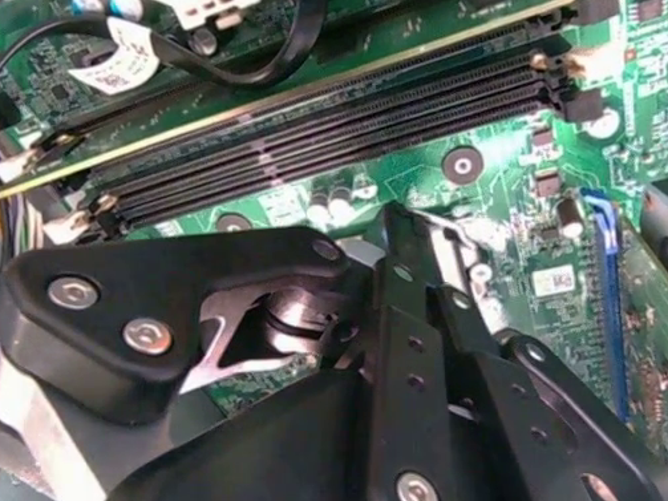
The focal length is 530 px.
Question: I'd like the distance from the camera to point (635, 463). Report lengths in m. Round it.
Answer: 0.09 m

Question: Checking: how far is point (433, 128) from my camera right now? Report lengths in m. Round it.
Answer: 0.14 m

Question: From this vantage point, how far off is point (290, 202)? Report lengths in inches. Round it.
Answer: 7 in

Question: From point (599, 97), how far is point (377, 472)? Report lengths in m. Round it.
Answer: 0.10 m

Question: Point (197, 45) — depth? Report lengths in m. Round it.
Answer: 0.13 m

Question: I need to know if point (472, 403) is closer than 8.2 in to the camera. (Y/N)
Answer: Y

